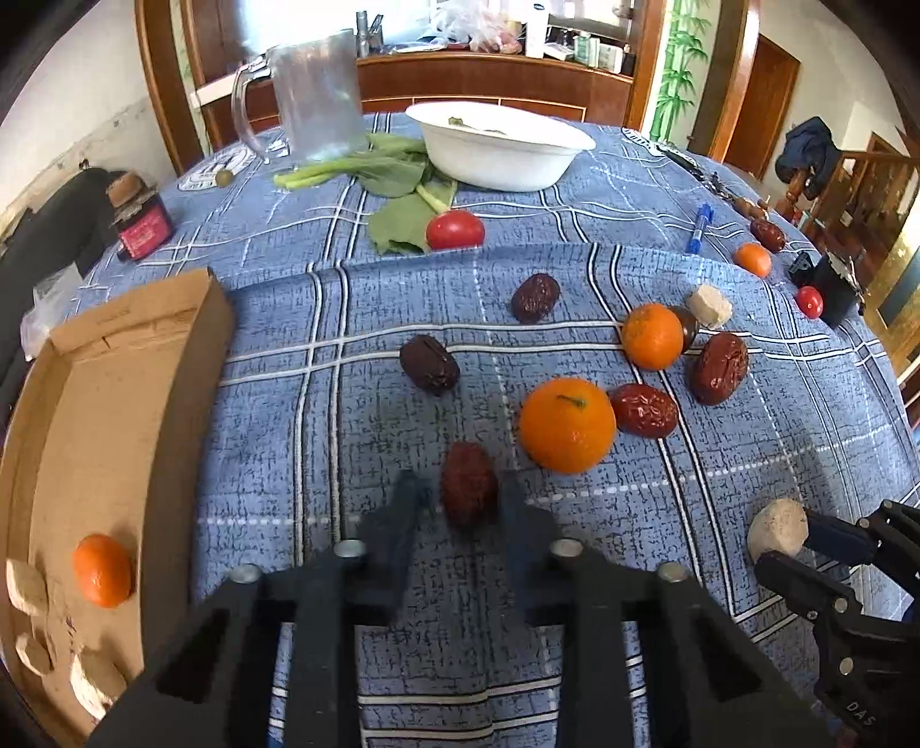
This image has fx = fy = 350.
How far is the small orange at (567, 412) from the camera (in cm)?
12.3
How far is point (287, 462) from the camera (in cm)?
12.9
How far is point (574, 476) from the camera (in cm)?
12.8
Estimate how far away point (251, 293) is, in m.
0.172
